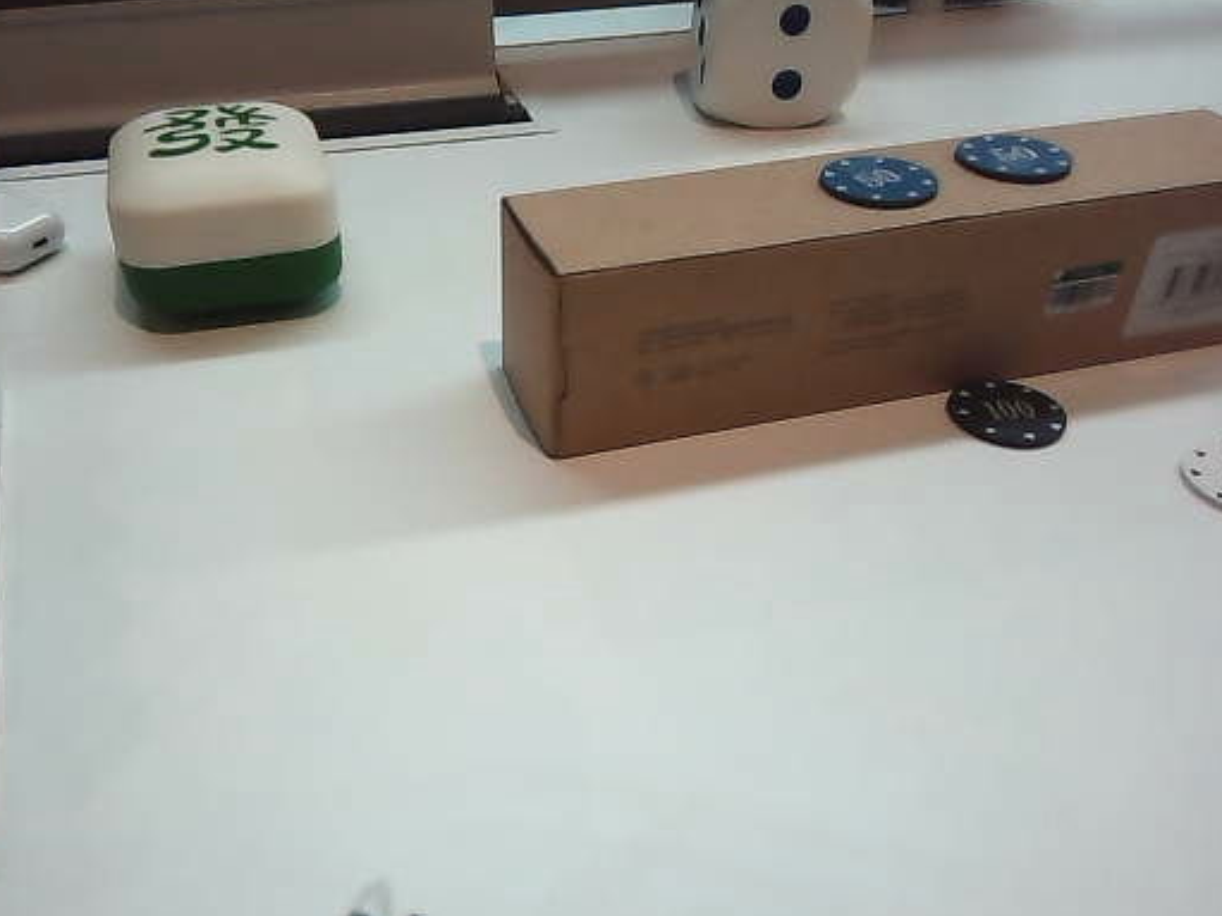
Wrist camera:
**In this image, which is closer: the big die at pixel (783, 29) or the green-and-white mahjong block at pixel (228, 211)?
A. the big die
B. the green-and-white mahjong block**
B.

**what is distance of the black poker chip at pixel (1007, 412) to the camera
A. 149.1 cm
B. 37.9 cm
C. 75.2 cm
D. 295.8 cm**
B.

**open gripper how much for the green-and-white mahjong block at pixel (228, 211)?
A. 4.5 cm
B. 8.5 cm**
B.

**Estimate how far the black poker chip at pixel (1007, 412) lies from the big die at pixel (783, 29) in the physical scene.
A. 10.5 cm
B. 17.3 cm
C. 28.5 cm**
C.

